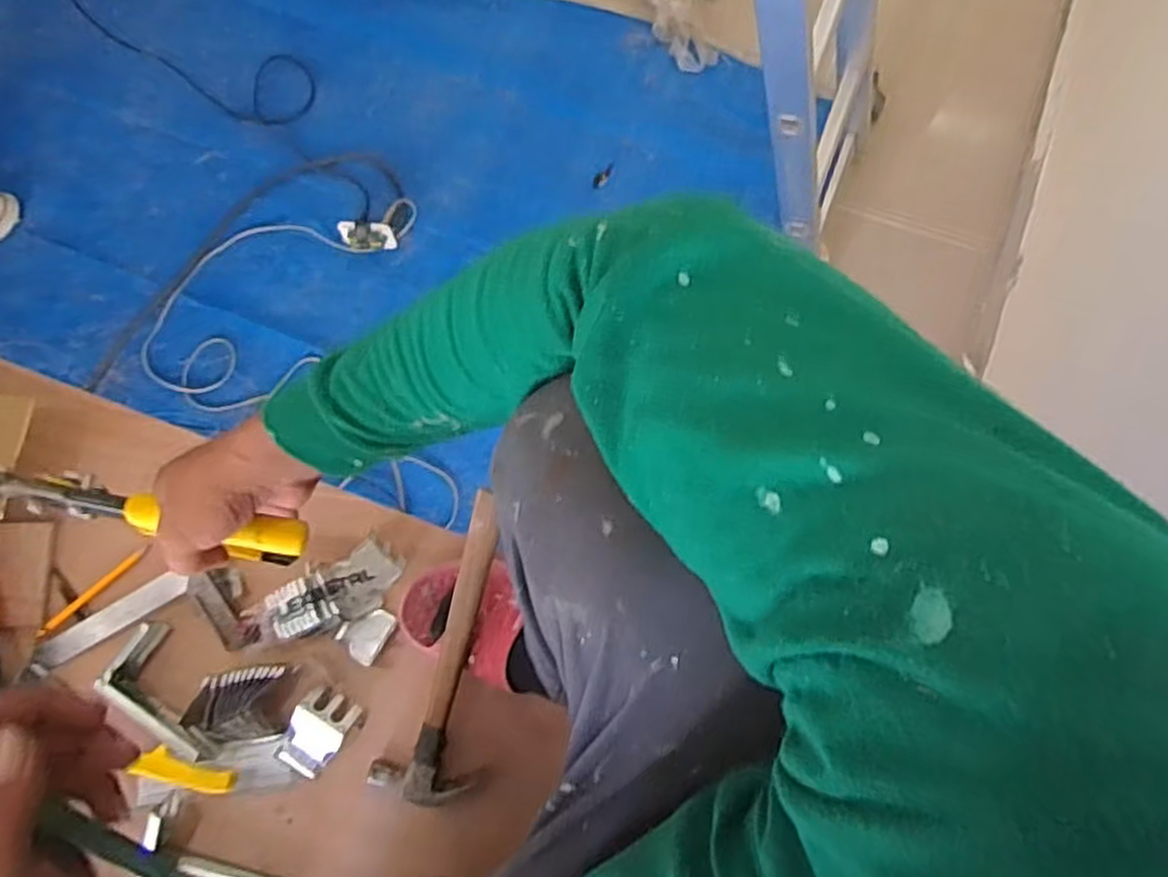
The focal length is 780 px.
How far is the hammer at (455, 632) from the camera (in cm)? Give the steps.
Edges: (487, 489), (371, 786)
Actual size parallel to the image plane ≈ 30.0 cm
Apparent size = √((487 - 371)² + (786 - 489)²) = 319 px
Distance from the camera = focal length · actual size / apparent size = 780 · 30.0 / 319 = 73.4 cm
